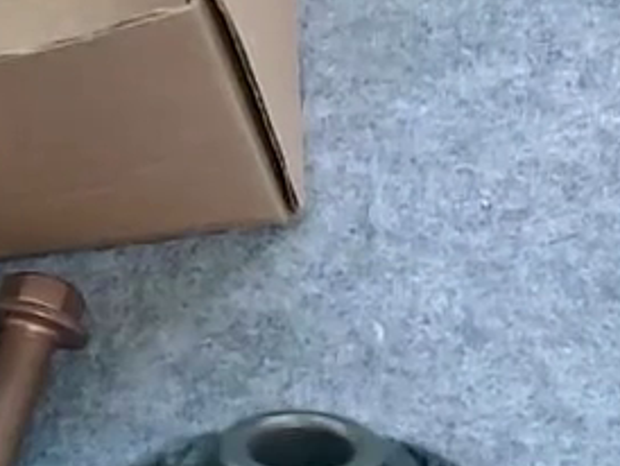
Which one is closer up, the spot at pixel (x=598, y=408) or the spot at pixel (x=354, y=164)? The spot at pixel (x=598, y=408).
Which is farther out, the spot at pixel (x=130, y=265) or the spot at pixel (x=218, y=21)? The spot at pixel (x=130, y=265).
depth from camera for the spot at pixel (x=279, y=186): 19.2 centimeters.
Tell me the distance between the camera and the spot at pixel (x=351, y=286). 19.4 centimeters.
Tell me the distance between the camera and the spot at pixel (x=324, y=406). 18.2 centimeters.
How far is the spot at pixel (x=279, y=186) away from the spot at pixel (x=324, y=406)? 4.1 centimeters.
